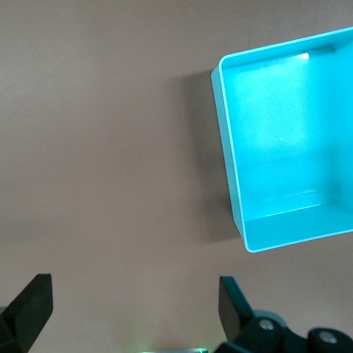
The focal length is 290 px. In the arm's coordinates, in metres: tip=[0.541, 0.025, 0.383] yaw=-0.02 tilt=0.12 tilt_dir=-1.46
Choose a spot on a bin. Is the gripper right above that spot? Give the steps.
Bin: at (229, 146)
Going straight down, the gripper lands at: (145, 161)
Offset right in the picture ≈ 0.134 m
Offset up in the picture ≈ 0.038 m
Picture right, in the arm's axes = (cos(yaw), sin(yaw)) = (cos(-0.02), sin(-0.02)) = (1.000, -0.020)
Picture up, in the arm's axes = (-sin(yaw), cos(yaw)) = (0.020, 1.000)
Move = offset right × picture right + offset up × picture up = 0.134 × (1.000, -0.020) + 0.038 × (0.020, 1.000) = (0.135, 0.035) m
Target = tip + move = (0.541, 0.025) + (0.135, 0.035) = (0.676, 0.060) m
Distance to move = √(0.135² + 0.035²) = 0.139 m
Lined up (within 0.02 m)? 0.139 ≥ 0.02, so no
